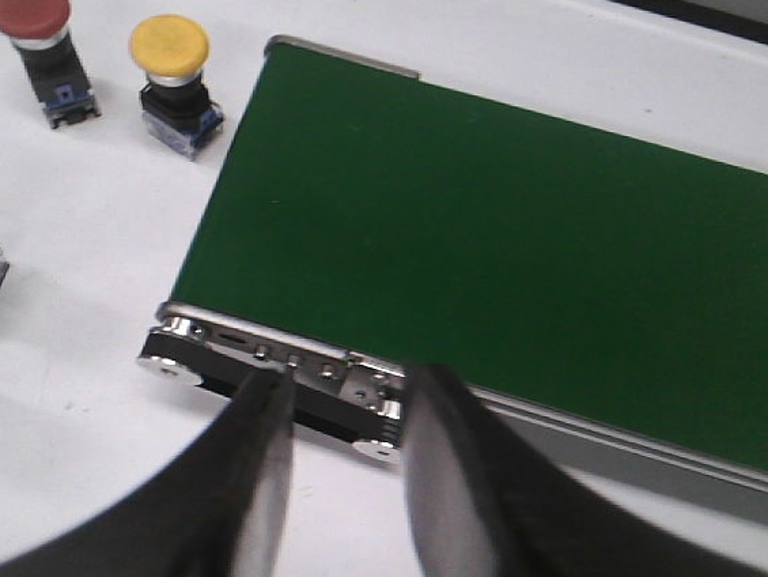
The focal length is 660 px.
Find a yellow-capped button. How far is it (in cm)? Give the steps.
Location: (169, 44)
Opposite edges: (131, 46), (208, 46)
Apparent size = 208 - 131 = 77 px
Real size: about 3.6 cm
Distance = focal length * real size / apparent size = 660 * 3.6 / 77 = 30.9 cm
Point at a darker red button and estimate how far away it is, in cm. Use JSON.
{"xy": [29, 7], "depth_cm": 32.6}
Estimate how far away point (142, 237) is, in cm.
35.8
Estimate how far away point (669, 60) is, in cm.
45.8
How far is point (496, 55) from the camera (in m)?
0.44
